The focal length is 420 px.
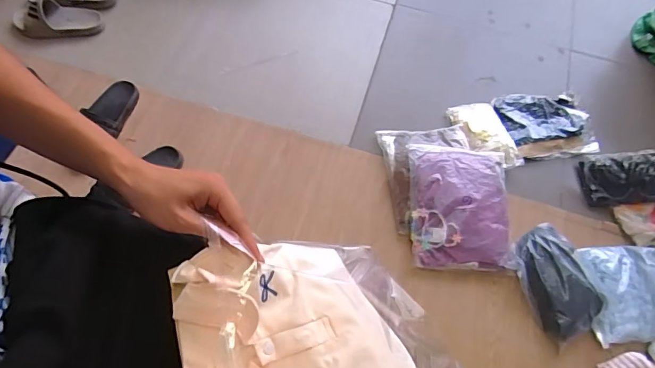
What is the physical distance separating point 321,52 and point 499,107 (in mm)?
563

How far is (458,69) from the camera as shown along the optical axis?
130.9cm

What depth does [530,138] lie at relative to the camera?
3.850 ft

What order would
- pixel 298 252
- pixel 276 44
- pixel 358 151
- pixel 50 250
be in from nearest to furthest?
pixel 50 250
pixel 298 252
pixel 358 151
pixel 276 44

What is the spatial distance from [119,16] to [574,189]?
56.99 inches

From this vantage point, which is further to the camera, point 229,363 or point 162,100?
point 162,100

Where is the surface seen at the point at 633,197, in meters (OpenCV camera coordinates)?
(0.793, 0.035, 1.079)

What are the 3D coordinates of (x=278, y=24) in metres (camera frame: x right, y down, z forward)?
(-0.156, -0.511, 1.338)

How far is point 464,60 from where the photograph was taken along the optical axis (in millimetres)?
1323

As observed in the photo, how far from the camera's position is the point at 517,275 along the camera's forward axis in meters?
1.004

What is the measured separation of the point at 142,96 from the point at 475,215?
966mm

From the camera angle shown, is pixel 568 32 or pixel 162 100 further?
pixel 568 32

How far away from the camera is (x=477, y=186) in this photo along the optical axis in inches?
41.39

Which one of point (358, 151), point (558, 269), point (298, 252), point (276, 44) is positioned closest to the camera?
point (298, 252)

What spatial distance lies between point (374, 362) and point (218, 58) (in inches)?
43.02

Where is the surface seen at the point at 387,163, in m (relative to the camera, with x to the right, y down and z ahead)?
(0.163, -0.056, 1.135)

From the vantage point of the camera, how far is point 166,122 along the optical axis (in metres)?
1.174

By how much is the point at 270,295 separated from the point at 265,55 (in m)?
1.010

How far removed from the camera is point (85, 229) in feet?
1.328

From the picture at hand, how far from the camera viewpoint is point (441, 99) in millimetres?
1263

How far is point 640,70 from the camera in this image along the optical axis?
4.513ft

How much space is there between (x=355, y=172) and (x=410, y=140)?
0.176 meters
